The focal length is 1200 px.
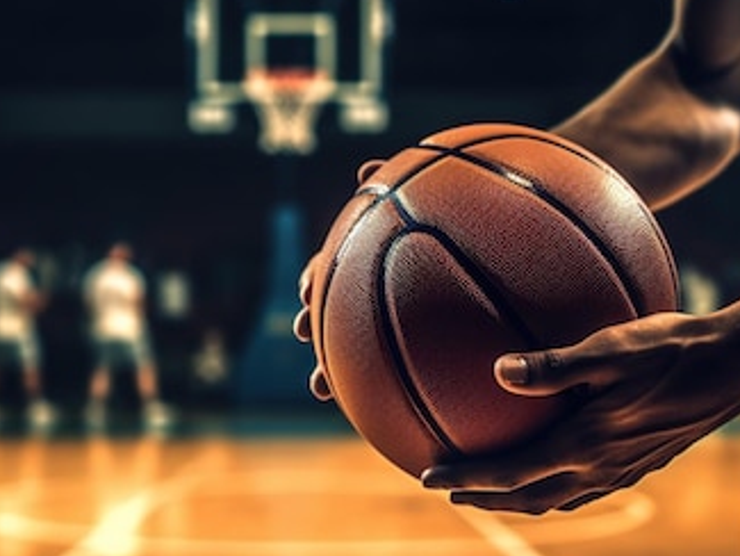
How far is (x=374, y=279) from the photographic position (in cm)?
102

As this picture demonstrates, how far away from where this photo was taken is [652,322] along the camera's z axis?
796mm

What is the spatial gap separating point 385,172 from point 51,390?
1073 cm

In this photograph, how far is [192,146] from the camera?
613 inches

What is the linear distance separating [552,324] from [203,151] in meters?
14.9

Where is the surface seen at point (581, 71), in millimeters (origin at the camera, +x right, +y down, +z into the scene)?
(2806, -2737, 16080)

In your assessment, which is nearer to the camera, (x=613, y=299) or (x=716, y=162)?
(x=613, y=299)

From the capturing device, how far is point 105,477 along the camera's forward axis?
5615mm

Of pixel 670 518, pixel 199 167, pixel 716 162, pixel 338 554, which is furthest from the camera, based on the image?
pixel 199 167

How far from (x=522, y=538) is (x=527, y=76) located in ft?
41.4

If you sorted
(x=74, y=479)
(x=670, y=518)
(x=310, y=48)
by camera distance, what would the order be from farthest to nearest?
(x=310, y=48) > (x=74, y=479) > (x=670, y=518)

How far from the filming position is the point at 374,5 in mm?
10703

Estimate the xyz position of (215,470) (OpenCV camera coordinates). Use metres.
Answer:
(-0.77, 0.96, 5.92)

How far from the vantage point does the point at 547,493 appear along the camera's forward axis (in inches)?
33.7

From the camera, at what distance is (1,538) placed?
408 centimetres

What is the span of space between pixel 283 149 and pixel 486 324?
976 cm

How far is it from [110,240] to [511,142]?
13569 mm

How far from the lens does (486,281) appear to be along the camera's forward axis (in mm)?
969

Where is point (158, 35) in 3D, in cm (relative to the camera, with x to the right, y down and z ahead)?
(-281, -321, 1576)

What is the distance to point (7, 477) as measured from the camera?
18.5ft

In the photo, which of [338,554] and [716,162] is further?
[338,554]

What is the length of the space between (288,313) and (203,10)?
2909mm
